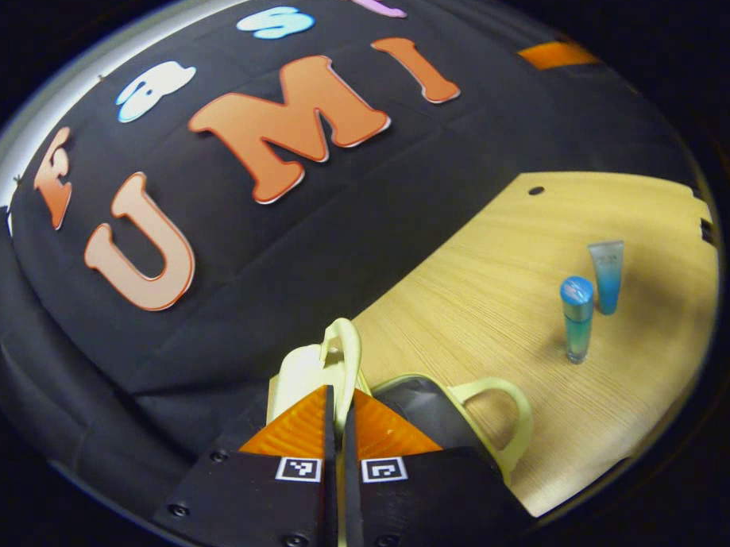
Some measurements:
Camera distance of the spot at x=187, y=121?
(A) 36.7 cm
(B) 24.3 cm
A
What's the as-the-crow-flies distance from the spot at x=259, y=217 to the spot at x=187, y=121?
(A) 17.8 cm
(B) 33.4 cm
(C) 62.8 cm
B
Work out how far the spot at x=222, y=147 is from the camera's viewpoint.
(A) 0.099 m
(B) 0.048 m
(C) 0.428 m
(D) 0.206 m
C
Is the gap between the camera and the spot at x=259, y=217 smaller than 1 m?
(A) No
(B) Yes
B
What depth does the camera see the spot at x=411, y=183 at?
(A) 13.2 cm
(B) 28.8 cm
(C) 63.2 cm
C
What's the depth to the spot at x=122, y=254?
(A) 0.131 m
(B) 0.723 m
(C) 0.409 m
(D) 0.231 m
C
